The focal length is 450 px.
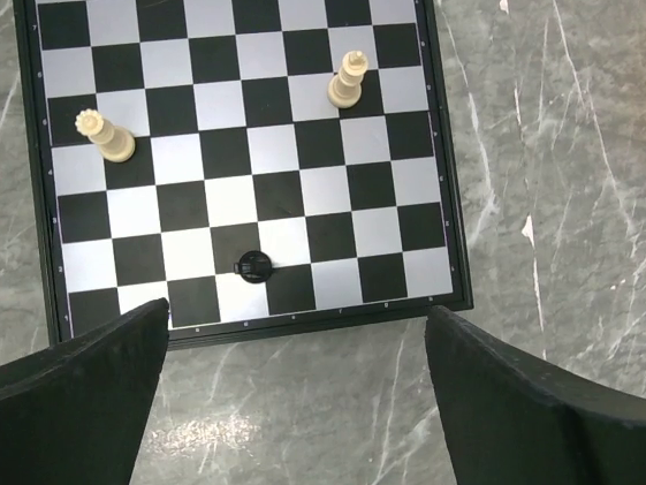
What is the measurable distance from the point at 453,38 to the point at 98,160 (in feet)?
0.99

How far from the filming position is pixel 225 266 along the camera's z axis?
1.093 feet

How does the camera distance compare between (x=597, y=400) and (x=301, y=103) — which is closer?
(x=597, y=400)

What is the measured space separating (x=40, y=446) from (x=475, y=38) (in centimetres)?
41.7

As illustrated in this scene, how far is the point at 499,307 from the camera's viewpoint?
376 millimetres

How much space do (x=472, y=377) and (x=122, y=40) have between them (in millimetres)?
350

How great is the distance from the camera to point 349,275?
34.3cm

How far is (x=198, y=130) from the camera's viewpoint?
0.34 metres

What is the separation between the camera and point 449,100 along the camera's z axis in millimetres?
383

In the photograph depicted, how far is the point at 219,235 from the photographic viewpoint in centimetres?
33.4

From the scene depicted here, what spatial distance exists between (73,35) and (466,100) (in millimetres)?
314

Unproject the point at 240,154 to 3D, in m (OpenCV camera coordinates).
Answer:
(-0.062, -0.066, 0.340)

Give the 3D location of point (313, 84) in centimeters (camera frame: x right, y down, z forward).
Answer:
(-0.7, -12.1, 35.0)

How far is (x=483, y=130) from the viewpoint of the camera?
385 mm

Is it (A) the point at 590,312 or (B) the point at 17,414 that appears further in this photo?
(A) the point at 590,312

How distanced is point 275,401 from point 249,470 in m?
0.06

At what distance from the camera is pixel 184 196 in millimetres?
334

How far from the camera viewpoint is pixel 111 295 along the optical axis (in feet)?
1.06

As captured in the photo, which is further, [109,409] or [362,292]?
[362,292]

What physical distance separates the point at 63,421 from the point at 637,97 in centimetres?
48.4

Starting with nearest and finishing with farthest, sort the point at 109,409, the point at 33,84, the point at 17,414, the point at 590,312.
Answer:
the point at 17,414, the point at 109,409, the point at 33,84, the point at 590,312

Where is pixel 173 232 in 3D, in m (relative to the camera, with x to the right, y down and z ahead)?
(-0.111, -0.008, 0.331)

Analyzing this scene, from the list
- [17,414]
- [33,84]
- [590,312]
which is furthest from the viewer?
[590,312]
